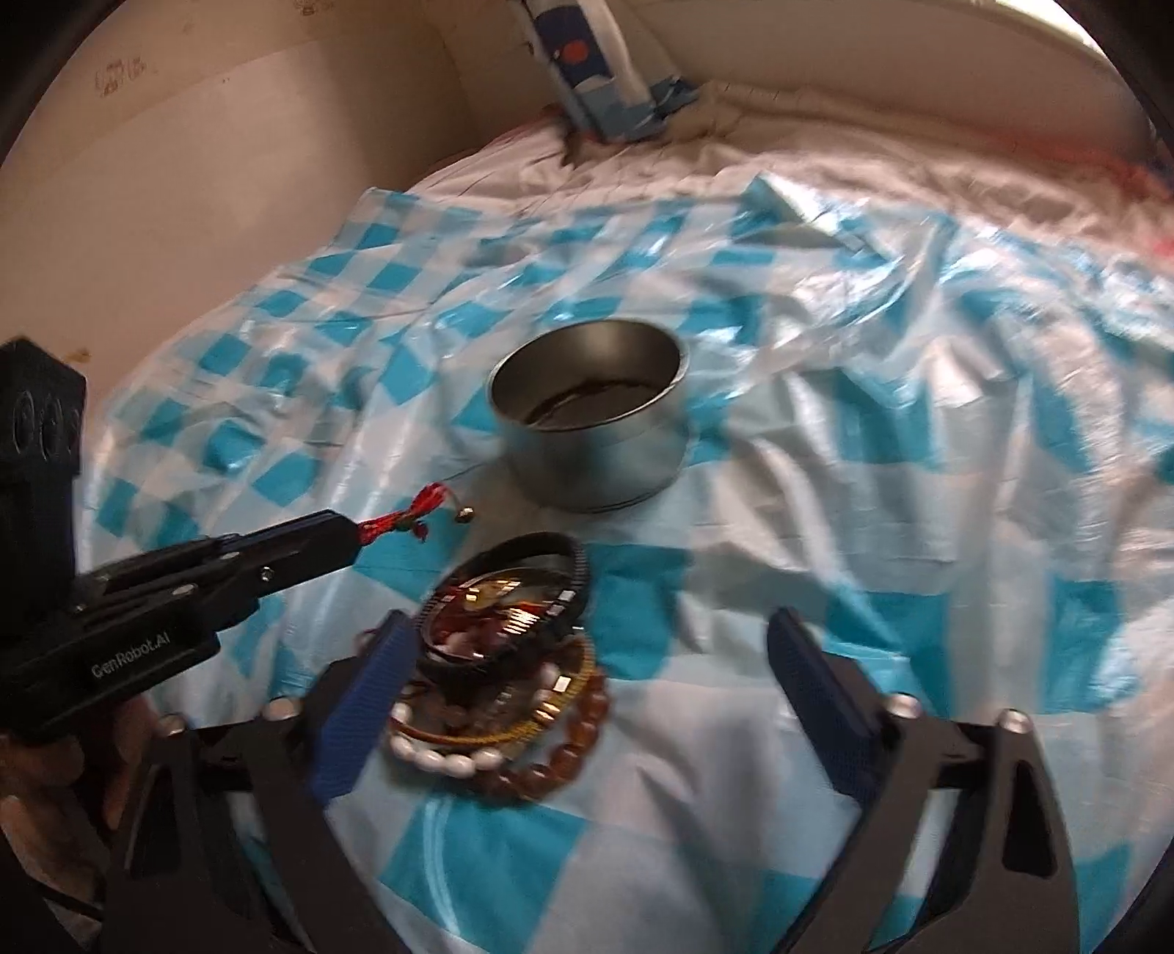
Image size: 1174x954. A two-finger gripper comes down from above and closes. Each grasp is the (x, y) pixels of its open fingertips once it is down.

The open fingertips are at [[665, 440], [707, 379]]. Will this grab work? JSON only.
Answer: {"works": false, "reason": "finger_hits_object"}

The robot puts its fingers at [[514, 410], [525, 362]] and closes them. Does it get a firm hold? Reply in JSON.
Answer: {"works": false, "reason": "finger_hits_object"}

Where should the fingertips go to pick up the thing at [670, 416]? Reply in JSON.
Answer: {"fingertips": [[642, 390], [708, 371]]}

